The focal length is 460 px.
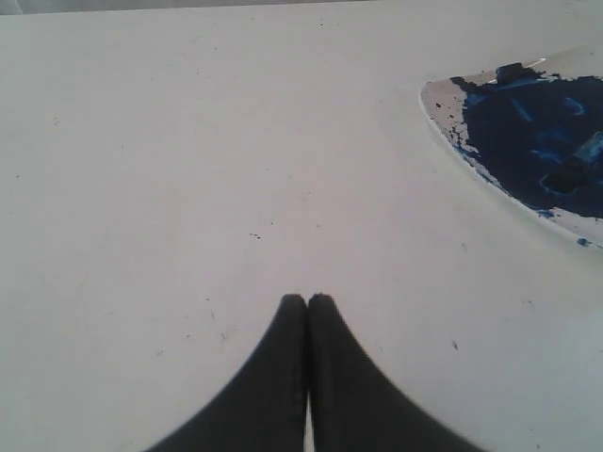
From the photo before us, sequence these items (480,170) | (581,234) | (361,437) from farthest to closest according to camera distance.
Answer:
(480,170) → (581,234) → (361,437)

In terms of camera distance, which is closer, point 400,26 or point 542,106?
point 542,106

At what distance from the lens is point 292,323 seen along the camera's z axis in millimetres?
98

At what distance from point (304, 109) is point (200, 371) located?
272 millimetres

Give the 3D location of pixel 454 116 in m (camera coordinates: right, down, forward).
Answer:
(0.135, -0.078, 0.409)

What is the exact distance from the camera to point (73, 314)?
284 millimetres

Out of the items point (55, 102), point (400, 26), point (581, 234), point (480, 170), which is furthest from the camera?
point (400, 26)

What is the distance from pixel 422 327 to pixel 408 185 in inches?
4.96

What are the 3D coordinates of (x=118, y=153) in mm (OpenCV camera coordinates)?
(-158, -44, 404)

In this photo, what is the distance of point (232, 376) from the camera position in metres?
0.25

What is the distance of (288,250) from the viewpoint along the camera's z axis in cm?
31.4

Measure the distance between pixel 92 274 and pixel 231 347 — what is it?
112 mm

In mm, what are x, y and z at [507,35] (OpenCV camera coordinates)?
(242, -198, 547)

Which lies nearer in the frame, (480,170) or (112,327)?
(112,327)

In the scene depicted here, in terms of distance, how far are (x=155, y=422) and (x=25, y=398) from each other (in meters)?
0.07

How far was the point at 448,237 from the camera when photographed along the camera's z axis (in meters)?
0.32

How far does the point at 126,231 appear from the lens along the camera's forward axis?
1.097 ft

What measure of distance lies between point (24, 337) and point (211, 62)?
350 mm

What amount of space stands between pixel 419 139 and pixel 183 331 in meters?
0.25

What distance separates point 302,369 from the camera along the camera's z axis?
8.7 cm

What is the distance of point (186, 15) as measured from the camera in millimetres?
626

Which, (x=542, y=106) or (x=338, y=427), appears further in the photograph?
(x=542, y=106)

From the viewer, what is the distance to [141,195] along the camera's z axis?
0.36 metres
